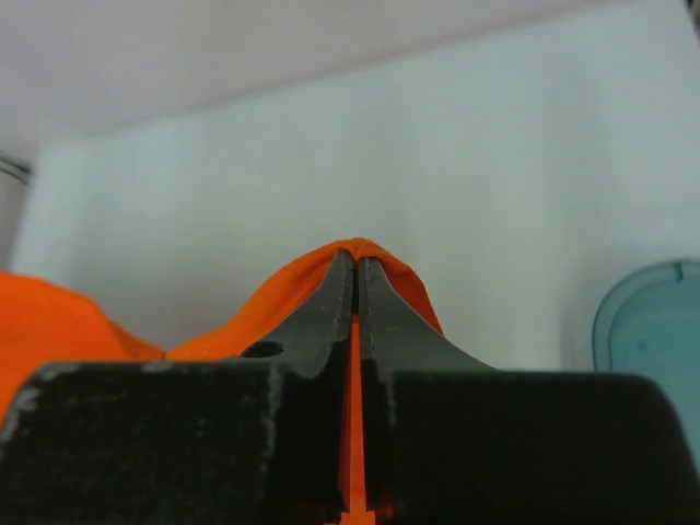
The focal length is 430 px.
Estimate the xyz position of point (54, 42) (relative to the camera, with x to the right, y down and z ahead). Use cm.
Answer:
(-36.8, -28.1, 52.5)

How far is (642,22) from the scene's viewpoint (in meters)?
0.52

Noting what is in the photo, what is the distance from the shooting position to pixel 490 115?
2.036 ft

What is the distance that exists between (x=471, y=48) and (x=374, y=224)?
280 mm

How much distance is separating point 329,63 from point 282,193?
0.25 meters

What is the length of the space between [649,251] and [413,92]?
0.38 m

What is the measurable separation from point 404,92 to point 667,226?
0.40m

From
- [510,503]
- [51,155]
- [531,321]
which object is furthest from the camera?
[51,155]

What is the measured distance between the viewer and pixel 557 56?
1.825ft

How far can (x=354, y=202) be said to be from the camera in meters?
0.69

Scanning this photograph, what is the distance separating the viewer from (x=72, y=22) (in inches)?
19.86

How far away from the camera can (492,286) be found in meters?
0.55

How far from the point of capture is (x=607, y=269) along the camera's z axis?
516mm

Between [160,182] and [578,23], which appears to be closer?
[578,23]

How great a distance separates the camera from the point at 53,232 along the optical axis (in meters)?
0.89

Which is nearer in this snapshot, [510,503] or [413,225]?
[510,503]

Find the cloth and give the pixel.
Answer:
(264, 307)

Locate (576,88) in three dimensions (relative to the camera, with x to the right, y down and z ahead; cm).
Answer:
(33.4, -25.1, 58.2)
